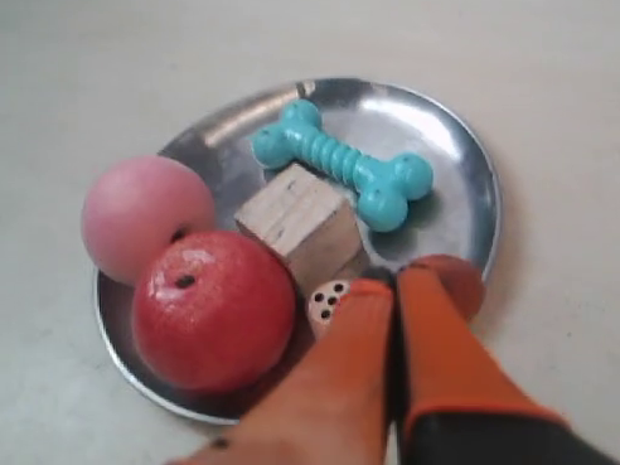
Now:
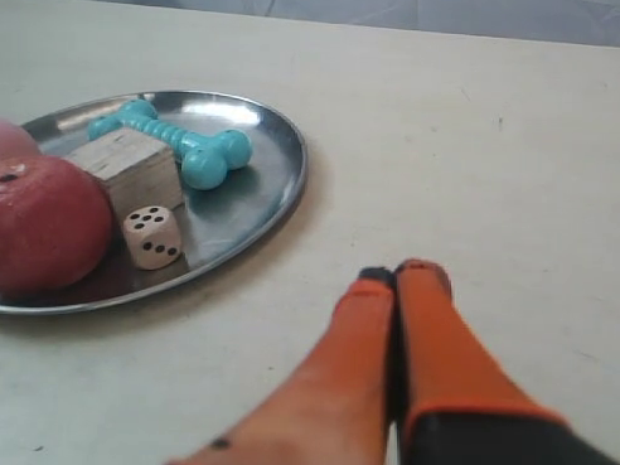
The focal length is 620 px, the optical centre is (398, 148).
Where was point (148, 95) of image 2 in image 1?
[308, 85]
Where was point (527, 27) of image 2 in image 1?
out of view
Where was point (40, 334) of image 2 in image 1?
hidden
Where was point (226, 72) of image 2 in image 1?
[384, 35]
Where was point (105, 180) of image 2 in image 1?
[284, 256]
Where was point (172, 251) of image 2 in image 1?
hidden
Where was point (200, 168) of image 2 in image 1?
[379, 209]
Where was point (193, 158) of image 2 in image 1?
[370, 196]
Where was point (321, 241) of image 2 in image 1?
[529, 323]
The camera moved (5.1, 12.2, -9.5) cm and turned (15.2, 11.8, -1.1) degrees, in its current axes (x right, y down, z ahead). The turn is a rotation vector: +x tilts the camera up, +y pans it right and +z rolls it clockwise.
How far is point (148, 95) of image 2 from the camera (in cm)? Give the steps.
In image 1: (308, 85)
Lens distortion: small
Without the rotation = (308, 85) rotated by (-15.2, -11.8, 1.1) degrees = (169, 249)
Shift in y = 249 - 95 = 154 px
Pixels from centre = 249 - 148 = 101 px
Depth = (focal length * move down - pixels from centre * move ahead) / shift = (620 * 12.2 - 101 * (-9.5)) / 154 = (7564 - (-959.5)) / 154 = 8523.5 / 154 = 55.3 cm
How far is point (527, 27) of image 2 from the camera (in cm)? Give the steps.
In image 1: out of view, so can't triangulate
Estimated depth ~ 77.6 cm
